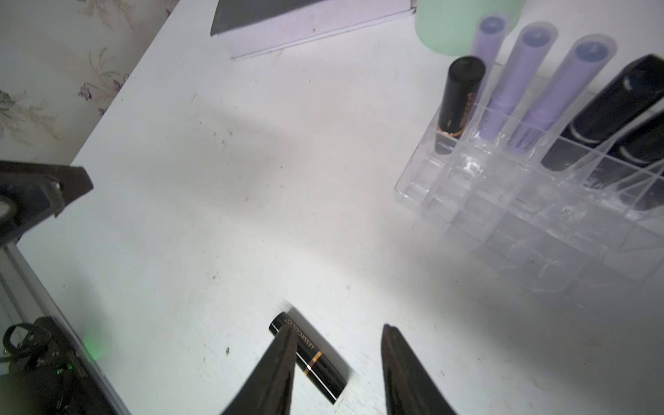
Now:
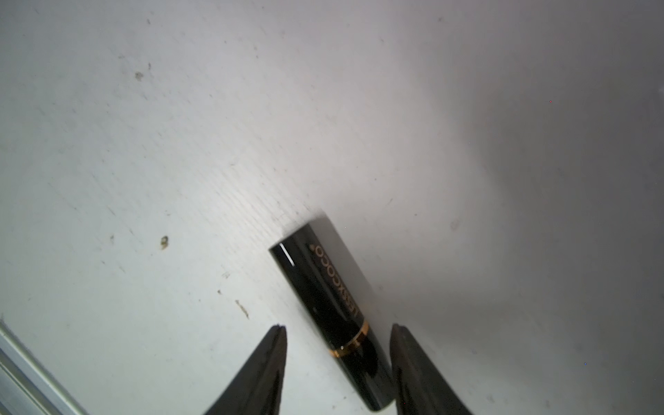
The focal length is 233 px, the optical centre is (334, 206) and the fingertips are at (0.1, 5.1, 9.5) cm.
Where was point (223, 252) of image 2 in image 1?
[254, 345]
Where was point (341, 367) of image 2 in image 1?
[309, 377]
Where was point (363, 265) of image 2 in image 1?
[316, 326]
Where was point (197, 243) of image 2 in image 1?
[242, 345]
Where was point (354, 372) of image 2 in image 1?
[316, 378]
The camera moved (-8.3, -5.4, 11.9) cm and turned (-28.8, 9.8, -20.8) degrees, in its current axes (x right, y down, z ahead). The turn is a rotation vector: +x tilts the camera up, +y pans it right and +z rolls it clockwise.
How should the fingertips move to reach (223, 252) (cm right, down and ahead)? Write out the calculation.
Same point in image 1: (254, 345)
Lens distortion: small, but non-square pixels can throw off triangulation
Depth ≈ 11.3 cm
Right of the camera = (x - centre x) · depth / focal length = (223 - 334) · 11.3 / 233 = -5.4 cm
Down from the camera = (y - centre y) · depth / focal length = (252 - 206) · 11.3 / 233 = 2.2 cm
From the fingertips = (right, down, depth) - fingertips = (-5.4, 2.2, 11.3) - (0.1, 5.1, 9.5) = (-5.5, -2.9, 1.8) cm
Would closing now pinch that exact spot? no
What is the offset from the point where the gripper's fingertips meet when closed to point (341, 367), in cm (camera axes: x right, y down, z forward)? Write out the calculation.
Same point in image 1: (309, 377)
Lens distortion: small
Corrected for the turn = (309, 377) rotated by (28.8, -9.8, 20.8) degrees = (244, 219)
Disparity in y = 219 - 367 = -148 px
Pixels from centre = 219 - 206 = 13 px
Depth = (focal length · move down - pixels from centre · move ahead) / disparity = (233 · (-5.4) - 13 · 11.9) / (-148) = (-1258.2 - 154.7) / (-148) = -1412.9 / (-148) = 9.5 cm
Right of the camera ≈ 0.3 cm
Down from the camera ≈ 6.1 cm
From the fingertips = (right, down, depth) - fingertips = (0.3, 6.1, 9.5) - (0.1, 5.1, 9.5) = (0.2, 1.0, 0.0) cm
Would closing now pinch that exact spot? maybe
